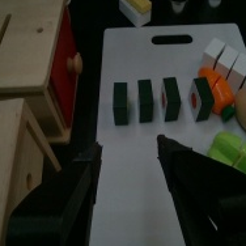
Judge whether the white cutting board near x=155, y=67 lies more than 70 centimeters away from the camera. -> No.
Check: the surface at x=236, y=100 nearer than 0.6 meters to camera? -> Yes.
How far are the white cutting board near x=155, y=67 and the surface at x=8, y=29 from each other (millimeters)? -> Close to 238 millimeters.
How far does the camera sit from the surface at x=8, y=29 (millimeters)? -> The depth is 274 millimeters.
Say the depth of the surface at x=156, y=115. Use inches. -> That's 13.1 inches.
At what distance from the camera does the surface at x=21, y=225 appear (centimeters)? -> Its depth is about 7.1 centimeters.
